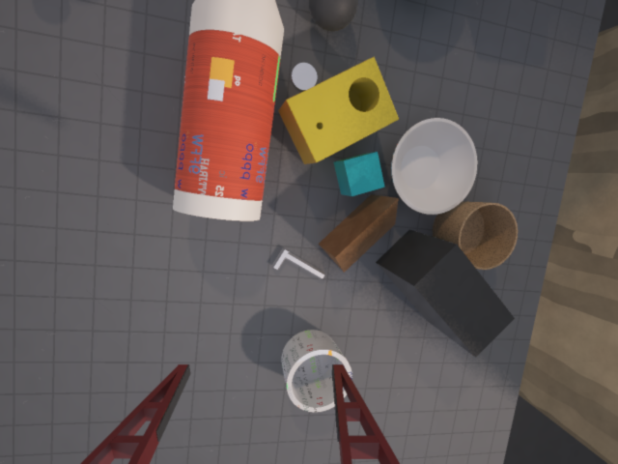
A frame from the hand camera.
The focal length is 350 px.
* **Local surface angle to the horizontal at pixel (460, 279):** 0°
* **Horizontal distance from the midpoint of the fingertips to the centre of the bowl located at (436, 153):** 0.19 m
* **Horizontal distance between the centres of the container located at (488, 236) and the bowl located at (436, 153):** 0.08 m
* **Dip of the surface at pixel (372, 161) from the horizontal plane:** 0°
